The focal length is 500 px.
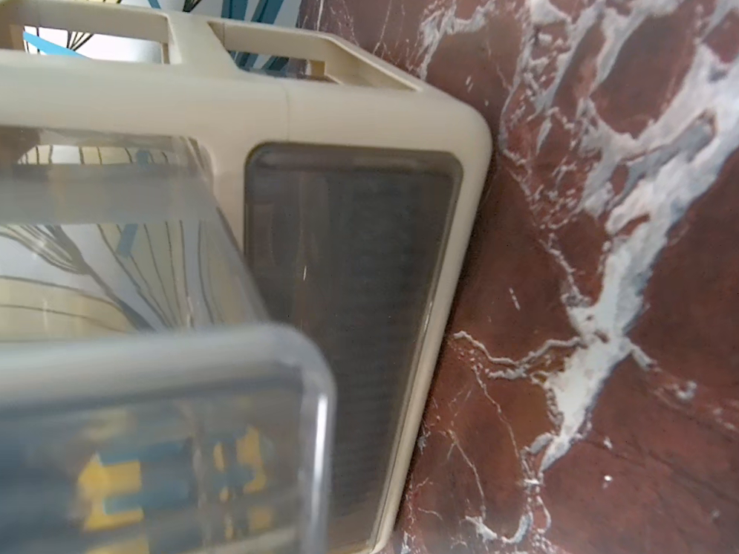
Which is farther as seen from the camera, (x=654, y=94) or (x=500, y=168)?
(x=500, y=168)

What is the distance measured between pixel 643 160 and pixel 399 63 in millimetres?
141

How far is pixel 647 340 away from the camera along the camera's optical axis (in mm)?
116

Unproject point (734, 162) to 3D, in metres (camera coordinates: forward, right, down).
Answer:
(0.099, 0.069, -0.020)

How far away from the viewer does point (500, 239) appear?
0.167 meters

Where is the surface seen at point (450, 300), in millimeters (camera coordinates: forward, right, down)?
(186, 30, 9)

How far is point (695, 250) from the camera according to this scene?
10.6 centimetres

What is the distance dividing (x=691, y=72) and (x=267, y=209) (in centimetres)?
10.3

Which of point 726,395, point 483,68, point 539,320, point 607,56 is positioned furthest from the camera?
point 483,68

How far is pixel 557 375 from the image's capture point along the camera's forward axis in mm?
143

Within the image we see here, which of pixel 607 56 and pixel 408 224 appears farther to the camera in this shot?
pixel 408 224

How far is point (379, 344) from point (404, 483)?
8.8cm

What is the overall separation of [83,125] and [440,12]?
0.137 m

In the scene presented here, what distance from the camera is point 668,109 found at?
112 mm

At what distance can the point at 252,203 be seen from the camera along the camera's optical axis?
0.141 meters

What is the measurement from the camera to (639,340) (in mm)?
118

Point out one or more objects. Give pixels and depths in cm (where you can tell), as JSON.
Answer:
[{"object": "clear drawer", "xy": [125, 515]}, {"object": "beige organiser", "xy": [357, 121], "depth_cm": 14.4}]

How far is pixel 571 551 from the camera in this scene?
13.7cm
